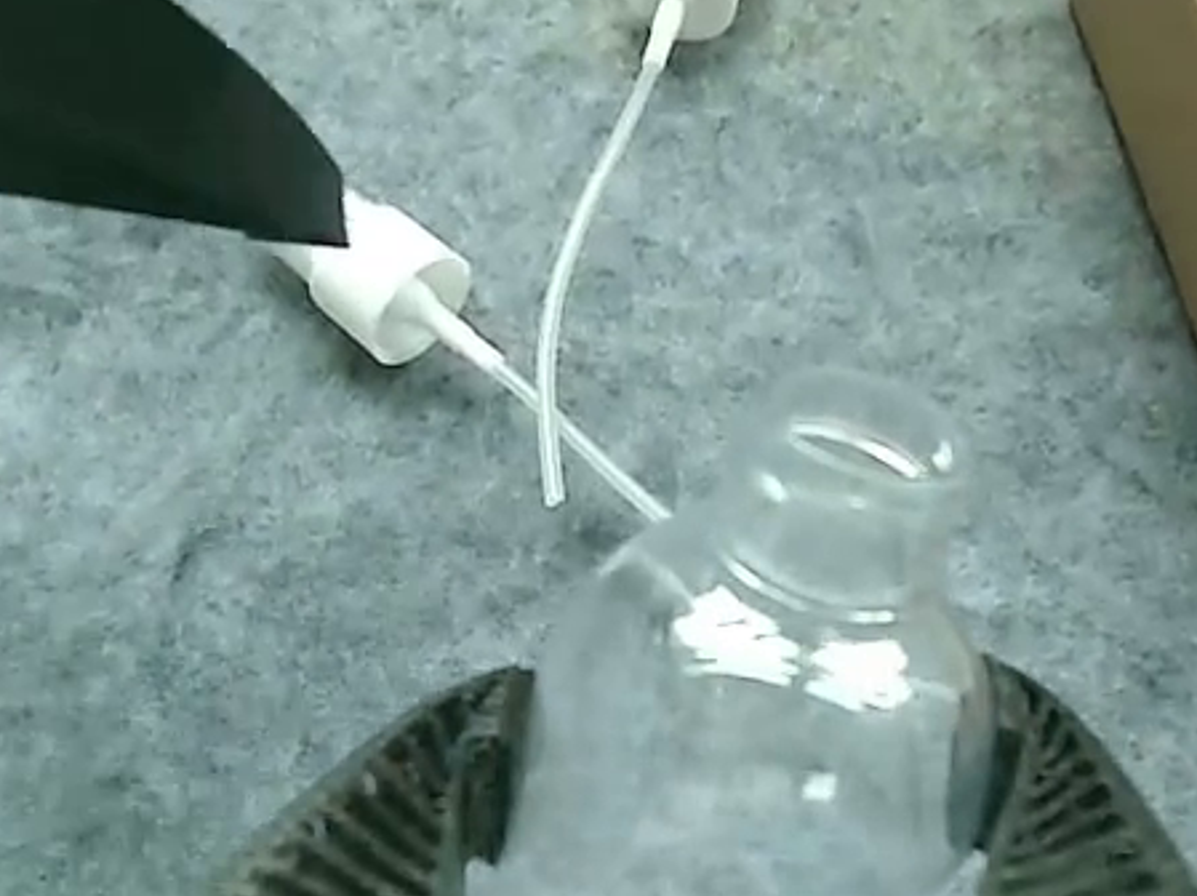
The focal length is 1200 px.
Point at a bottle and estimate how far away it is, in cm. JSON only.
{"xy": [750, 806], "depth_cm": 12.3}
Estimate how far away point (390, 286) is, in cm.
19.9
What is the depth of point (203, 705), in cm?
19.9
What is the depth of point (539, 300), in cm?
22.1
